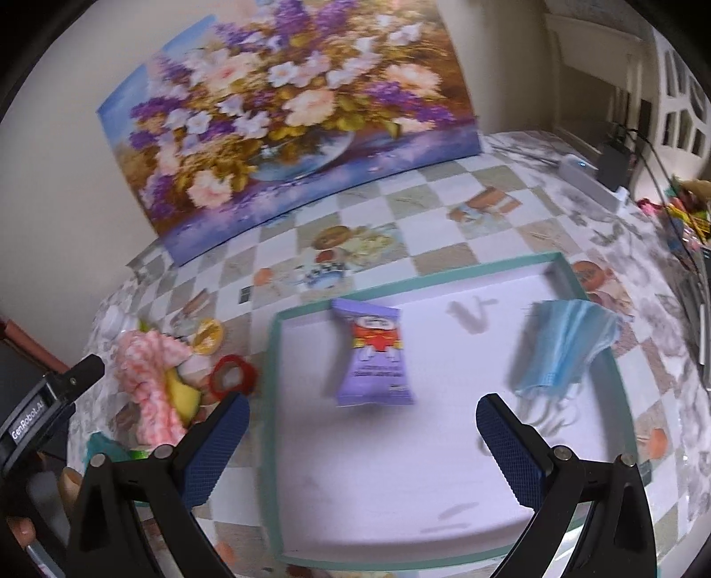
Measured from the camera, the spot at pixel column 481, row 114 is thirty-eight centimetres away.
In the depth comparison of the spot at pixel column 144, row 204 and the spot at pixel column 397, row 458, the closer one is the spot at pixel column 397, row 458.
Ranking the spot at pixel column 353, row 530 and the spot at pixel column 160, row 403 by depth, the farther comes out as the spot at pixel column 160, row 403.
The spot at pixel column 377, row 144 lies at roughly thirty-five centimetres from the camera.
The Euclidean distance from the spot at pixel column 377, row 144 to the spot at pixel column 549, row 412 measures forty centimetres.
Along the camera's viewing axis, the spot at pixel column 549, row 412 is seventeen centimetres out.
